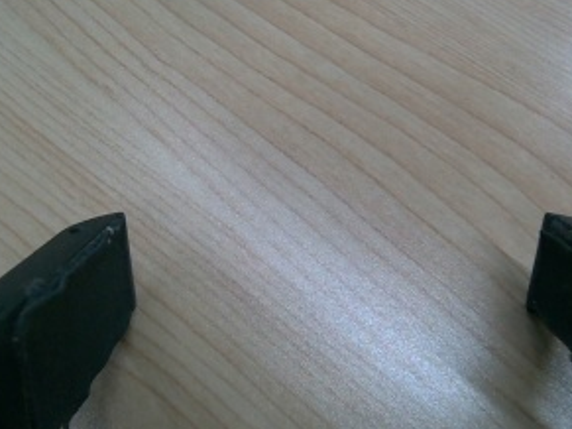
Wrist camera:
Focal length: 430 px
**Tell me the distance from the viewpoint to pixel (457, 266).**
102 mm

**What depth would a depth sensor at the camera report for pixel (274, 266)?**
103 mm

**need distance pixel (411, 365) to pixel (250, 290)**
40 mm

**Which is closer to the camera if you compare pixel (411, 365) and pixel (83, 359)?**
pixel (83, 359)

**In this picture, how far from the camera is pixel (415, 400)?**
90 mm

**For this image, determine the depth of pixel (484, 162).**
115 mm

